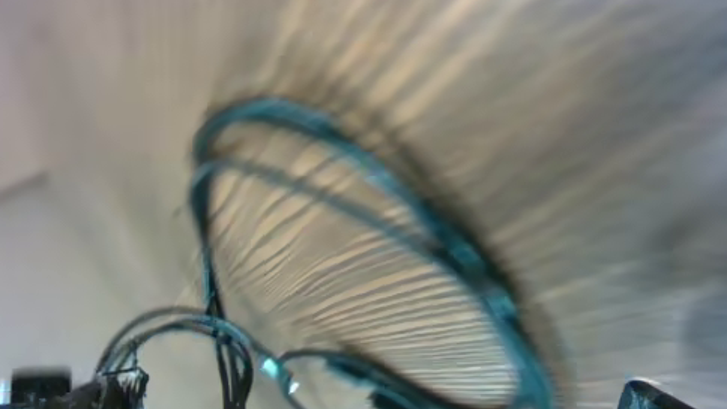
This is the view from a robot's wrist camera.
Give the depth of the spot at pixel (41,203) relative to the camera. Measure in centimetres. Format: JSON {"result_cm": 97.7}
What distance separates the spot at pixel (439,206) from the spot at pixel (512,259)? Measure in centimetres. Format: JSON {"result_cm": 2.6}
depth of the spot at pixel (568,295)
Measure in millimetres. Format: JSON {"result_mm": 122}
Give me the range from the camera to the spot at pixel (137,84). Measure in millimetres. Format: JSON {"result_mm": 280}
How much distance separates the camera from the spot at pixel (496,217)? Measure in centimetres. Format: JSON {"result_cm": 12.7}
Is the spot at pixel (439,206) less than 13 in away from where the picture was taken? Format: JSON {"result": true}
